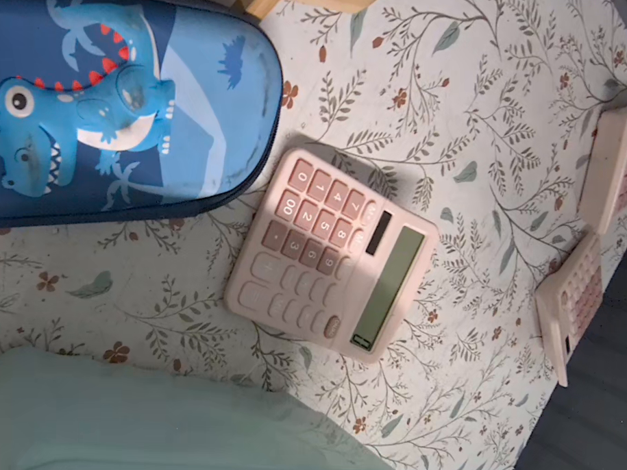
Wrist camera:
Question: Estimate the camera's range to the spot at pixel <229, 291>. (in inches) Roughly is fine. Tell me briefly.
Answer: Close to 13 in.

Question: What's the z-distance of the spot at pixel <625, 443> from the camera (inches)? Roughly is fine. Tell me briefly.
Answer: About 29 in.

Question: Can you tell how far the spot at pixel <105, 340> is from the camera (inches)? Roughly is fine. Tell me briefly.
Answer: About 11 in from the camera.

